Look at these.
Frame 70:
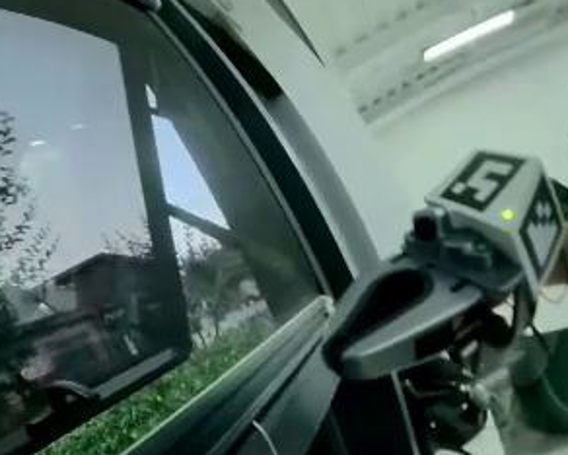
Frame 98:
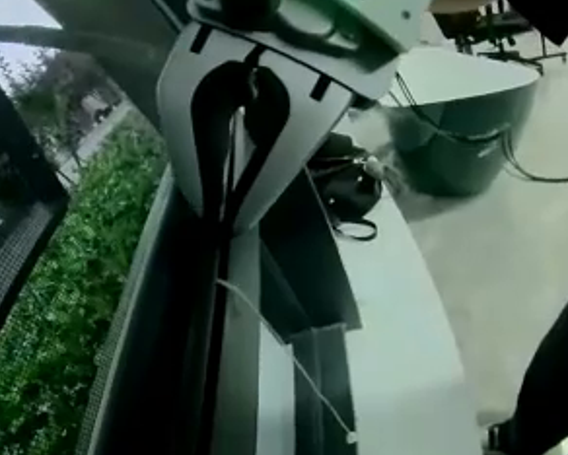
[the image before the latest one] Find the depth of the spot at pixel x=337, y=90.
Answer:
55.1 in
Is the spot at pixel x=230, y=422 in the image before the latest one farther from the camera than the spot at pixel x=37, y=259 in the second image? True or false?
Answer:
false
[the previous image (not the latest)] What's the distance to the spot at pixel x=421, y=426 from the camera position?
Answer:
34.3 in
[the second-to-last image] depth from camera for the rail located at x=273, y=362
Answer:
10.3 in
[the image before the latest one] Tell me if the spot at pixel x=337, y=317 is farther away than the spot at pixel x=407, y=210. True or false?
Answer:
false
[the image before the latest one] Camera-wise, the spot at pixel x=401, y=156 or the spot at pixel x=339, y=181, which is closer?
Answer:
the spot at pixel x=339, y=181
